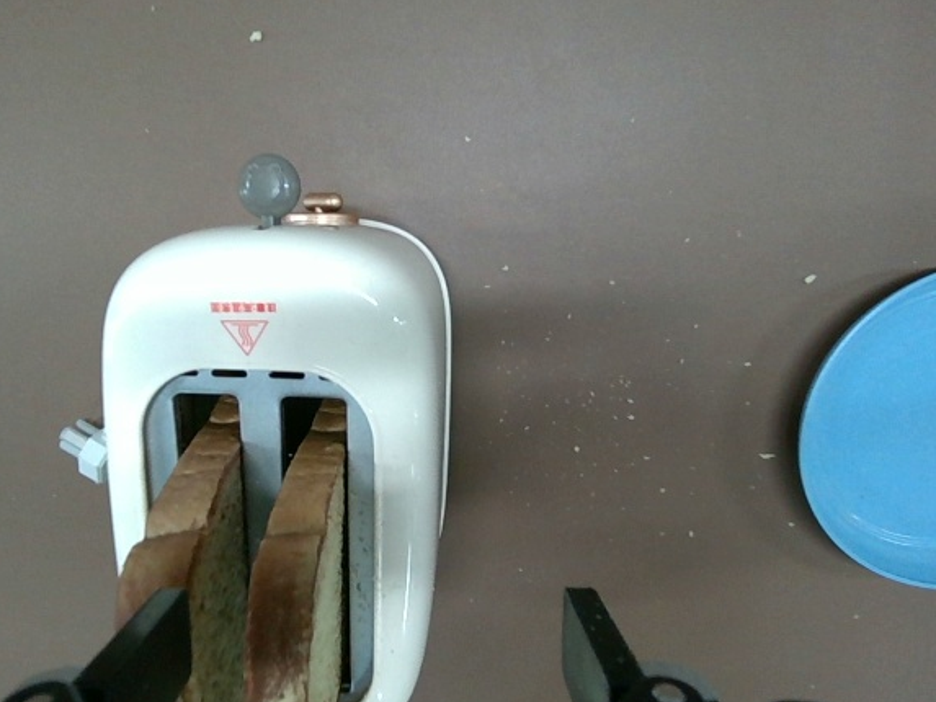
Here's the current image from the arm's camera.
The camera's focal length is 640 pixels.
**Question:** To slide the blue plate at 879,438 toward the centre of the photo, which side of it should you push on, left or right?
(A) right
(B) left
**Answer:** A

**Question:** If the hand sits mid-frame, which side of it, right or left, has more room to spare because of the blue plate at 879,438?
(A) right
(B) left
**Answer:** B

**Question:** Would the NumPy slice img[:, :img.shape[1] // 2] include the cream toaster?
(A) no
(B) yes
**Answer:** B

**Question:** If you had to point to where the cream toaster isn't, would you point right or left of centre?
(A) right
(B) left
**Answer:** A

